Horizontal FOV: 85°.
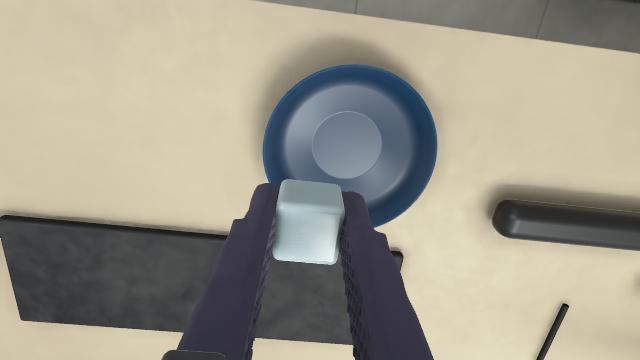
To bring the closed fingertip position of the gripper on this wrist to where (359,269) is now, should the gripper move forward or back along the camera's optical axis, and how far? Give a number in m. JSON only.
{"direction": "back", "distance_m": 0.060}

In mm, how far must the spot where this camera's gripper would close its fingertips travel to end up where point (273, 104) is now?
320

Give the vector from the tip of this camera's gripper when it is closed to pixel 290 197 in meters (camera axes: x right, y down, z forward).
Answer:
(-0.007, -0.004, -0.026)

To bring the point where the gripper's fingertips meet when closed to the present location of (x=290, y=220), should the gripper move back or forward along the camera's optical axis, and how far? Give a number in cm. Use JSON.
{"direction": "back", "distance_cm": 2.8}

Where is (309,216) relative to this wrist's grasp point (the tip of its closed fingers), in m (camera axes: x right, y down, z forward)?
(0.001, 0.003, -0.029)

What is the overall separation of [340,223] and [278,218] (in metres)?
0.025

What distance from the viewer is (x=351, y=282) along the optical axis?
0.368 ft

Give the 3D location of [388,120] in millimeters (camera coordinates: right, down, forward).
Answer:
(91, -79, 461)

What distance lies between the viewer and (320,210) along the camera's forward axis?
0.138m

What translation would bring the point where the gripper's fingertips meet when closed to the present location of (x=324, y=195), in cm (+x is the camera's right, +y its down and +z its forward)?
(0.7, -0.5, -2.0)

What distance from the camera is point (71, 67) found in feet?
1.440

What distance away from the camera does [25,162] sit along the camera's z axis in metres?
0.483

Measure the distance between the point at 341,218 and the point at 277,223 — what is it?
2.6cm

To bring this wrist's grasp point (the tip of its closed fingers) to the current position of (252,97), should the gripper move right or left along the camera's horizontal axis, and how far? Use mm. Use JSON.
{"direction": "left", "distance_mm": 83}

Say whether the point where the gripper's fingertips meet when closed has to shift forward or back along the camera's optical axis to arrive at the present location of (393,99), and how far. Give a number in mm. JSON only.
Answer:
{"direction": "forward", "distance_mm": 277}

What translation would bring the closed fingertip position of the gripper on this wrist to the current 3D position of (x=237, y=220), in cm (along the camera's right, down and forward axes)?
(-2.5, 0.3, -4.2)

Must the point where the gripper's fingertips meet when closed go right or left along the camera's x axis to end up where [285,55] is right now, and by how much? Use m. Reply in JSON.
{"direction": "left", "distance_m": 0.038}

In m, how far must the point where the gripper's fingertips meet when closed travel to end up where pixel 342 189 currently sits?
0.332

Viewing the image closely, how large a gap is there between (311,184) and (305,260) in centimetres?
3.4

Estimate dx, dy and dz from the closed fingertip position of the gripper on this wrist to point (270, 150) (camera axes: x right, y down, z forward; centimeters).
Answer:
(-5.8, -4.9, 27.7)
